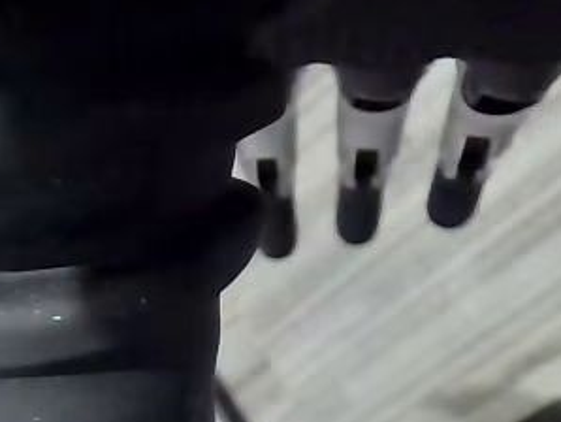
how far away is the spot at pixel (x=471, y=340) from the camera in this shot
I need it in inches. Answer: 22.7
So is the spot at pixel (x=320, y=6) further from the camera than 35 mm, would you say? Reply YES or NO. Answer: YES
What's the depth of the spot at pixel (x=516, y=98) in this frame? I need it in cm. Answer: 11.4
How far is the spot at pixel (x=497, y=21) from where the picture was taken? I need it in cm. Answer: 8.5
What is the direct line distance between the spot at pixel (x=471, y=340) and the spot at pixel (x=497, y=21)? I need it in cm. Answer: 54.4
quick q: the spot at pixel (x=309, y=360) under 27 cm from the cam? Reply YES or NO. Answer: NO
